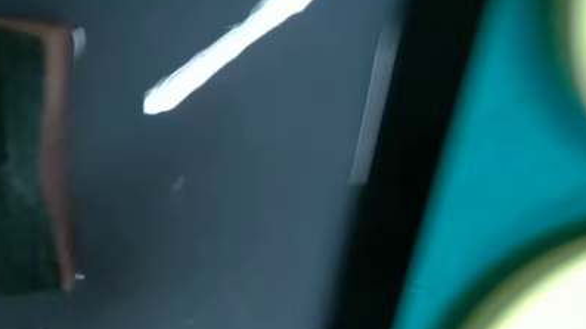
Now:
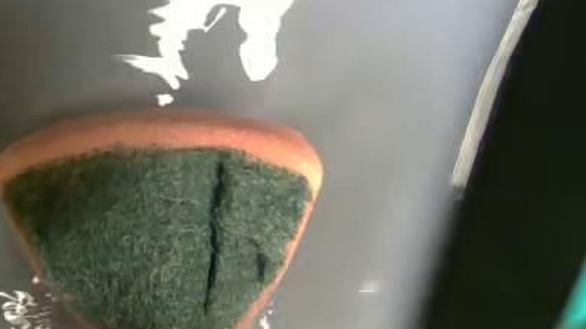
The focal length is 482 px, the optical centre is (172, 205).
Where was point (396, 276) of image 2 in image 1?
[318, 218]
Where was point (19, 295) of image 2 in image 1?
hidden
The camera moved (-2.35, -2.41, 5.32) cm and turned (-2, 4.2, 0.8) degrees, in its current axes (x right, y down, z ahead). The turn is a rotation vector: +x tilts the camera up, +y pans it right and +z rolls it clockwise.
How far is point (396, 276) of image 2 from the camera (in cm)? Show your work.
Match in image 1: (318, 218)
Lens distortion: small
With the camera's turn undone = (318, 218) rotated by (2, -4.2, -0.8) degrees = (280, 199)
Parallax in x = 280 − 396 = -116 px
Pixels from centre = 280 − 172 = 108 px
Depth = (focal length × move right − pixels from centre × move ahead) / parallax = (482 × (-2.35) − 108 × 5.32) / (-116) = (-1132.7 − 574.56) / (-116) = -1707.26 / (-116) = 14.7 cm
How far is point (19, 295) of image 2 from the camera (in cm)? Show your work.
Match in image 1: hidden, so can't triangulate
Estimated depth ≈ 12.6 cm
